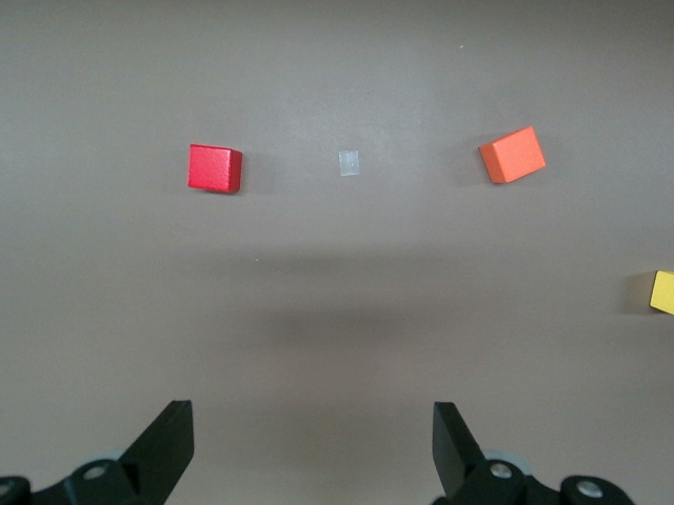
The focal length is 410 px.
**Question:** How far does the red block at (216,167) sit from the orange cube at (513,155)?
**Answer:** 0.341 metres

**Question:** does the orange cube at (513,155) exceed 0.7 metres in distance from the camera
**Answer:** No

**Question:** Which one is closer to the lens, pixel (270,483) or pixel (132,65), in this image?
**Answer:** Pixel (132,65)

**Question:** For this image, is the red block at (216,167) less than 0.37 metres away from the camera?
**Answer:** No

